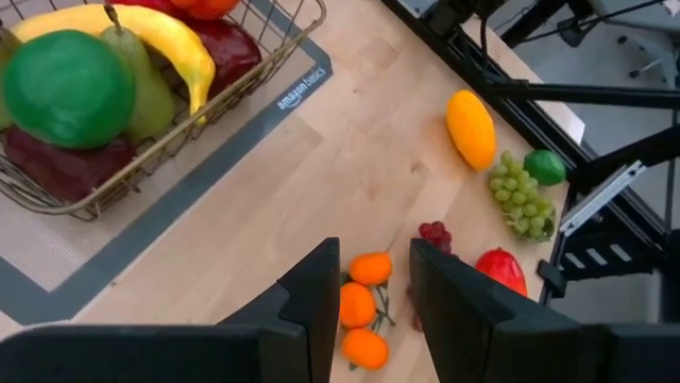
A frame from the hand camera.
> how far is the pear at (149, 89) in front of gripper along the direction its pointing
201 millimetres
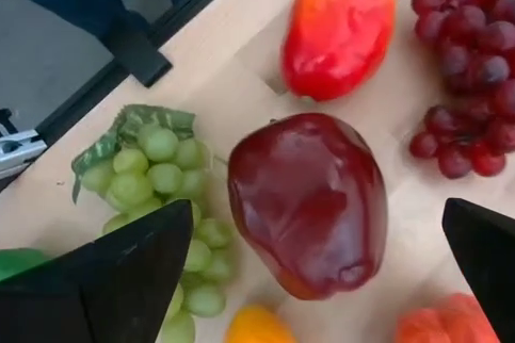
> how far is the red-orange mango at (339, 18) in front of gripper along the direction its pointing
101 millimetres
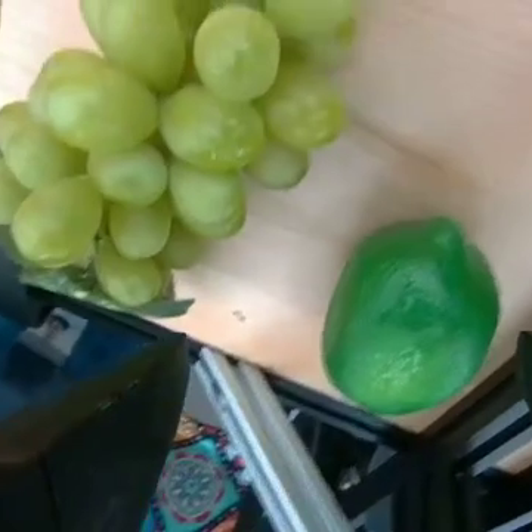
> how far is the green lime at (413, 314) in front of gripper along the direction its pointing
22 millimetres
